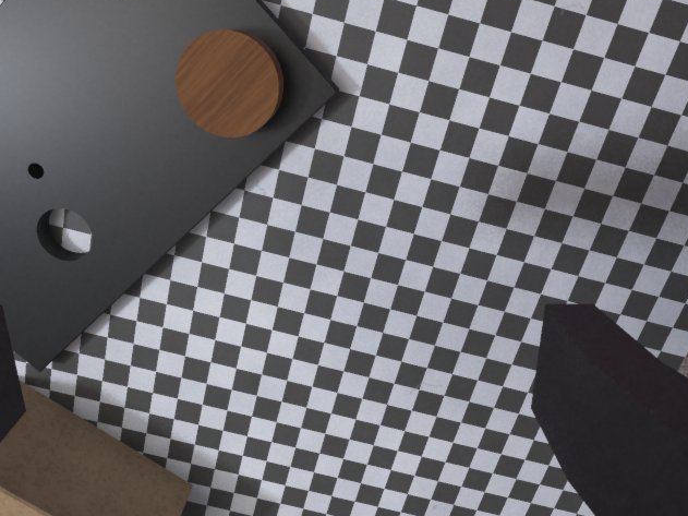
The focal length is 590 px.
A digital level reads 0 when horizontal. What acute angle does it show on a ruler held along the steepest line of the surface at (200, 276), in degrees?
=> About 0°
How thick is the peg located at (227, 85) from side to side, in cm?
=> About 3 centimetres
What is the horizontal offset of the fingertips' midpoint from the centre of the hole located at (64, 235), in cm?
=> About 9 centimetres
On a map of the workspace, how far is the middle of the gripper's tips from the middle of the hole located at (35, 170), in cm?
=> About 9 centimetres
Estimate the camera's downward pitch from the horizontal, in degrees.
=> About 69°
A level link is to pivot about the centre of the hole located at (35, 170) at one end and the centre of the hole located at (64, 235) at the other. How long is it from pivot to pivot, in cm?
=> About 2 centimetres
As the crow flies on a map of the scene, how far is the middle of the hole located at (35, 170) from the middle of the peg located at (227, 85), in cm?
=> About 7 centimetres
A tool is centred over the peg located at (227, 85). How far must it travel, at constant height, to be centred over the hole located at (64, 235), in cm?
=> About 8 centimetres
